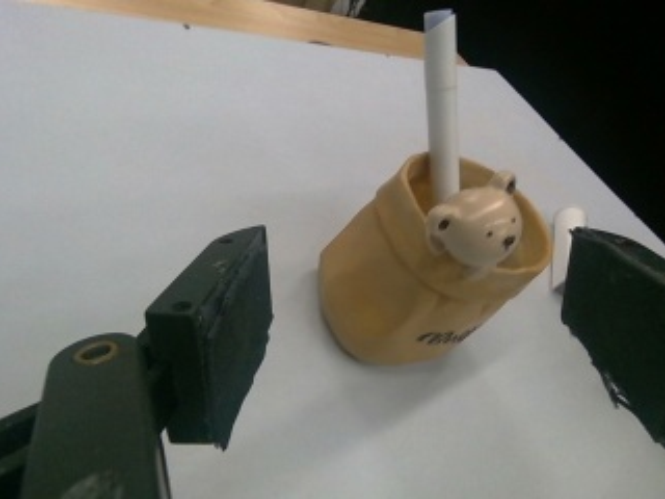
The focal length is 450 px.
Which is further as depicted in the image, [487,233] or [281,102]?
[281,102]

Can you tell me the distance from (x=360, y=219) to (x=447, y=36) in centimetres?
8.0

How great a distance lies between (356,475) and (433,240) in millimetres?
97

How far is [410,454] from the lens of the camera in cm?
18.9

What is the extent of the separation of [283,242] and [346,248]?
0.05 m

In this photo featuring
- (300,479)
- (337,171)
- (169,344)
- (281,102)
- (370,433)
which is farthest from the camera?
(281,102)

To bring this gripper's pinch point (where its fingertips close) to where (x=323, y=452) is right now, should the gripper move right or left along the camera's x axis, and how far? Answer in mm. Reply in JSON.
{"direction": "left", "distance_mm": 23}

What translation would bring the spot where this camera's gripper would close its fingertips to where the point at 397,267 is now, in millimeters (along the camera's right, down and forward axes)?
(6, -1, 61)

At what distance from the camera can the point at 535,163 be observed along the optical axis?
17.09 inches

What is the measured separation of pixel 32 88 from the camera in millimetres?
235

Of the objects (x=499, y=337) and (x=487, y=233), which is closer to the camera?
(x=487, y=233)

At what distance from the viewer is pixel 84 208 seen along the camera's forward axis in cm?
20.3

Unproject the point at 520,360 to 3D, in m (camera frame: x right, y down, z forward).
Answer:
(0.109, 0.064, 0.251)

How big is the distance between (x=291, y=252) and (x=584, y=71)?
994 mm

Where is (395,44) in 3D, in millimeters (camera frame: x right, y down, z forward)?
(75, -241, 525)

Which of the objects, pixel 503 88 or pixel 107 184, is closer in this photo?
pixel 107 184

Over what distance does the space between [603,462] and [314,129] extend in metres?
0.26

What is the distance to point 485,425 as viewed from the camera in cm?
21.3

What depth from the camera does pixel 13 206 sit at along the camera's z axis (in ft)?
0.63

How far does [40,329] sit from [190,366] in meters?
0.12

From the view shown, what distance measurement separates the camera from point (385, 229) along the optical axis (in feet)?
0.58

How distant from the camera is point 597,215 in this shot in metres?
0.42

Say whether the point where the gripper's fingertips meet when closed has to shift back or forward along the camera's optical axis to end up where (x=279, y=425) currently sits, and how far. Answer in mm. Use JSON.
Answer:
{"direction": "forward", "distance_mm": 64}

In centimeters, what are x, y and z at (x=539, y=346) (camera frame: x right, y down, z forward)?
(12.7, 5.9, 26.5)

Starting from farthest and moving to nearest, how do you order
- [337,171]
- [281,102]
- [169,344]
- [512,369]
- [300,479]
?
[281,102] → [337,171] → [512,369] → [300,479] → [169,344]

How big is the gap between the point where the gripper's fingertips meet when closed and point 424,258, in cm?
5.3

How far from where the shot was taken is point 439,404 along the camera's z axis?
0.21 m
